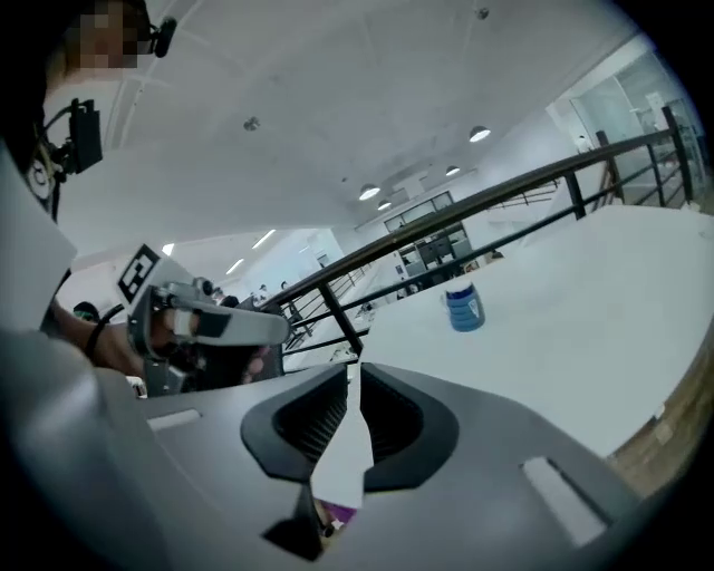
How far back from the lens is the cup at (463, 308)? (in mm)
298 mm

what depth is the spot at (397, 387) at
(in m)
0.072 m

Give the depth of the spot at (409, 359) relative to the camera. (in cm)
32.8 cm

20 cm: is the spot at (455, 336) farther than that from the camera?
Yes

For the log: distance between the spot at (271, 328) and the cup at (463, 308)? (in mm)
328 mm

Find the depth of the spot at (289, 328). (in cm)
15.4 cm

